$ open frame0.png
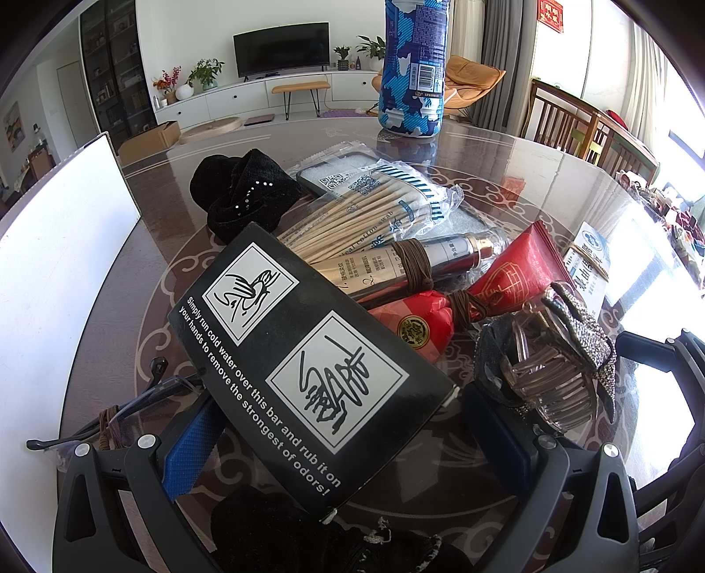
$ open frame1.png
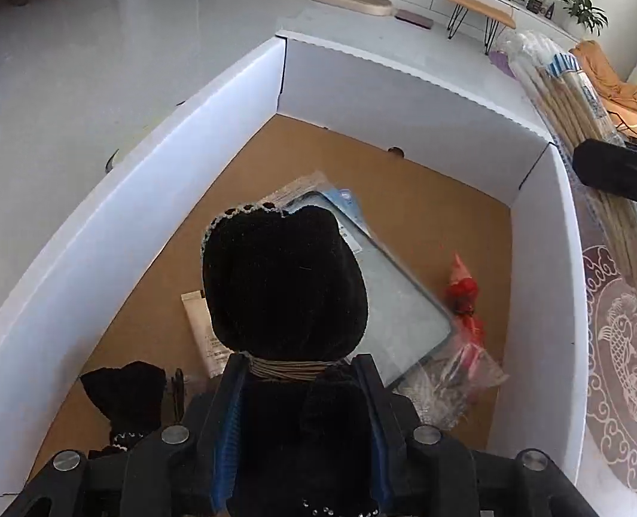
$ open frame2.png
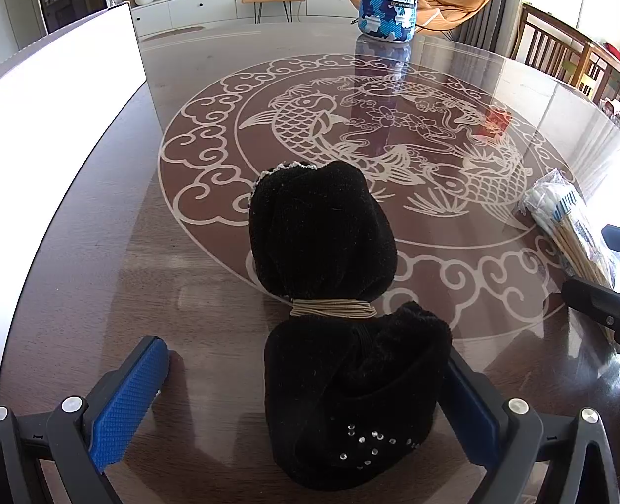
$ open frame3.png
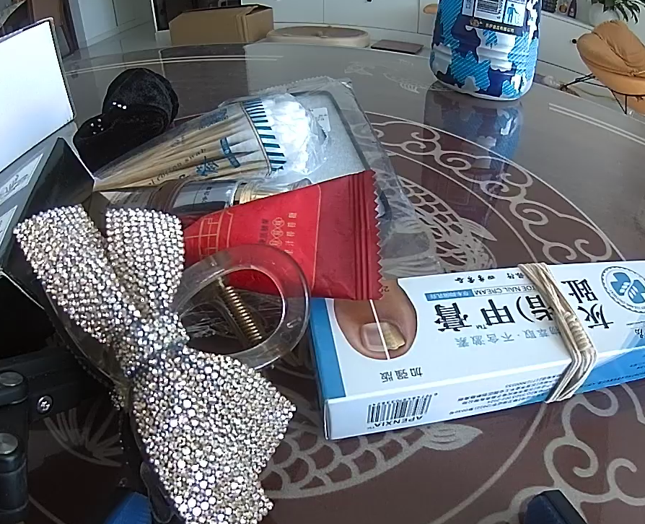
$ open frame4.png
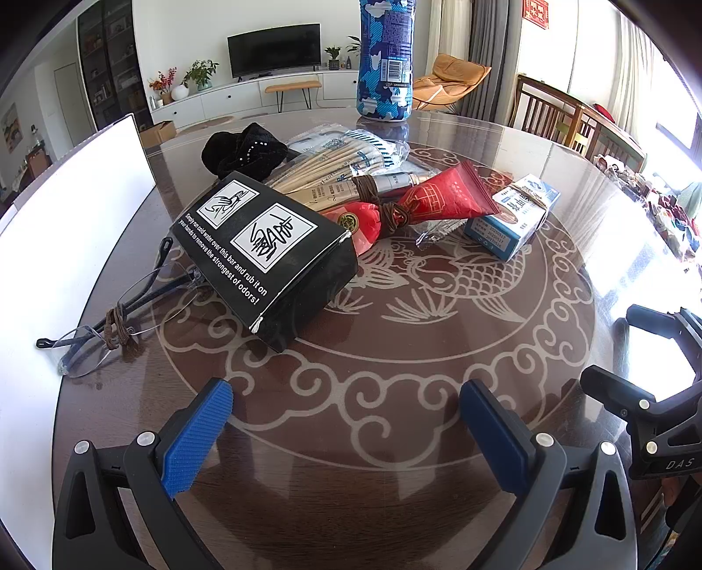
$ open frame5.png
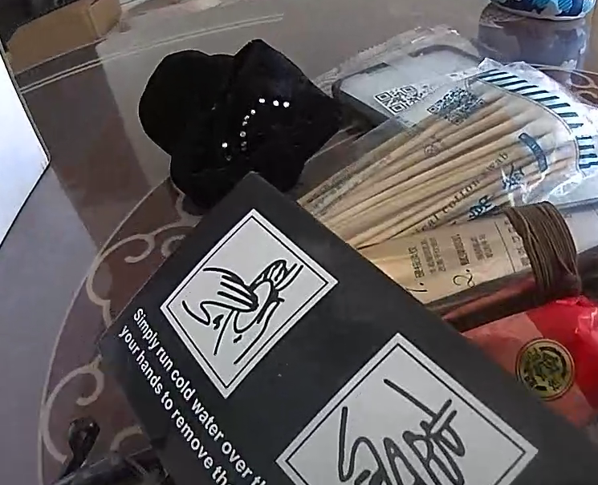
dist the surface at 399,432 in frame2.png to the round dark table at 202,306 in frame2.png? Around 9.2cm.
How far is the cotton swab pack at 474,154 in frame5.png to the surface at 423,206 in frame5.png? Around 2.3cm.
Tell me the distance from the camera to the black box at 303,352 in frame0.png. Around 7.8cm.
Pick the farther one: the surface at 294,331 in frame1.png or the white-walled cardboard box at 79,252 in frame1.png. The white-walled cardboard box at 79,252 in frame1.png.
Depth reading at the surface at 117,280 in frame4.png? Around 15.5cm.
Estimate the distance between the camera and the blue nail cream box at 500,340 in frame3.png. Around 11.5cm.
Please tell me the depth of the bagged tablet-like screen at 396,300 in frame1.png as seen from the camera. Around 22.9cm.
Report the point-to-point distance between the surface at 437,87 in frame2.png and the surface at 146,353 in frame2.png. Around 33.6cm.
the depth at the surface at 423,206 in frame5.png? Around 14.2cm.
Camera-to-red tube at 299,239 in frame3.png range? Around 12.8cm.
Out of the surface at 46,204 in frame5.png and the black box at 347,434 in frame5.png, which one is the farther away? The surface at 46,204 in frame5.png.
